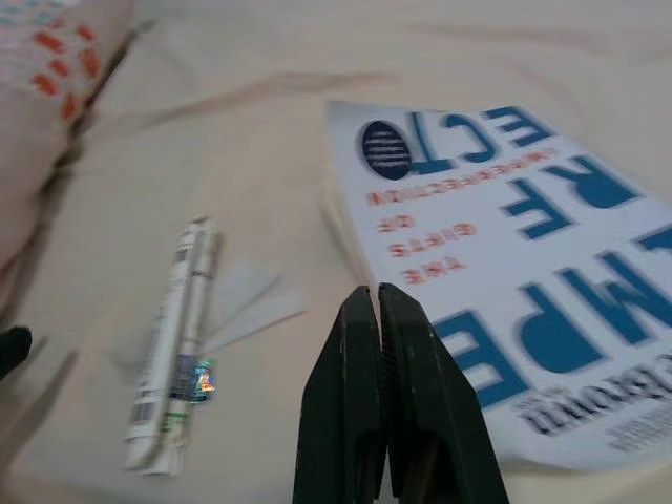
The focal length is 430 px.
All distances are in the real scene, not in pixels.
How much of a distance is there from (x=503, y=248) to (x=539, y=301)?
3.2 centimetres

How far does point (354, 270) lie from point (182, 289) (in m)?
0.101

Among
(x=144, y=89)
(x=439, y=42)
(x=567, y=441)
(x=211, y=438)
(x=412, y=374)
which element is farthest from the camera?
(x=144, y=89)

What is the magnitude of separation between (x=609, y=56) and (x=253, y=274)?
0.289 metres

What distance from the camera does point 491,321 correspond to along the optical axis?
17.1 cm

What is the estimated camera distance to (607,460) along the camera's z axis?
134 mm

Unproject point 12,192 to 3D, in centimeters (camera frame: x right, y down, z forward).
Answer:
(-25.8, -4.4, 33.5)

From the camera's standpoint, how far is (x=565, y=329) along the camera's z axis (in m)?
0.164

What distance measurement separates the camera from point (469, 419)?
68 mm

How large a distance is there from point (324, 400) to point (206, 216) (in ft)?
0.865

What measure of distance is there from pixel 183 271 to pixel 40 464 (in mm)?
125

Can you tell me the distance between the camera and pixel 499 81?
0.317 m

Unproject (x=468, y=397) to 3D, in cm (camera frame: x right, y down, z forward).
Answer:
(2.2, 2.5, 7.2)

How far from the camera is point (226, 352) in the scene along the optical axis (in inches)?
9.06

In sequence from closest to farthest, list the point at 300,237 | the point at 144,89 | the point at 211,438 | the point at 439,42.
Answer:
the point at 211,438 → the point at 300,237 → the point at 439,42 → the point at 144,89

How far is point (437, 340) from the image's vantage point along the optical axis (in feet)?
0.271

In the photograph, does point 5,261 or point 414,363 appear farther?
point 5,261

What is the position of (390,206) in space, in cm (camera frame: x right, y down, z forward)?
(2.7, -2.1, 21.7)

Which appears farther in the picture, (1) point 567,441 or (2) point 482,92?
(2) point 482,92

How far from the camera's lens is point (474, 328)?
170 mm

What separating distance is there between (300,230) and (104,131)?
32.4 cm

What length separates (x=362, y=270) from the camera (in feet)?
0.725

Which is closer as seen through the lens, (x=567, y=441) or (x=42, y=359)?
(x=567, y=441)
